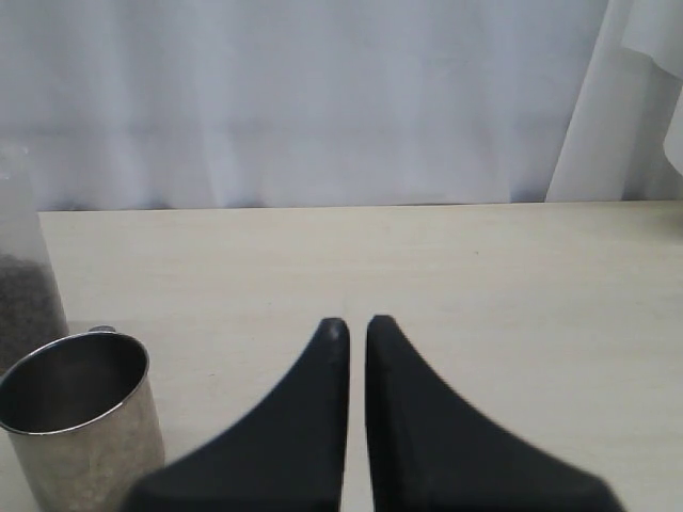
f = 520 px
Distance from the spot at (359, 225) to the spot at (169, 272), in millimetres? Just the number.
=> 239
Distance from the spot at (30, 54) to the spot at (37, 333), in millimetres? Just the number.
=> 383
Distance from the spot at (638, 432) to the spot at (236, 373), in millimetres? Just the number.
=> 298
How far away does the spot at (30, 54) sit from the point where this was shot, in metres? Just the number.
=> 0.635
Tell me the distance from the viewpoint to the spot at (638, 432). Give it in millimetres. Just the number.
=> 370
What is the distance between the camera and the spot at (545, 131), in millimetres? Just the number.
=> 684
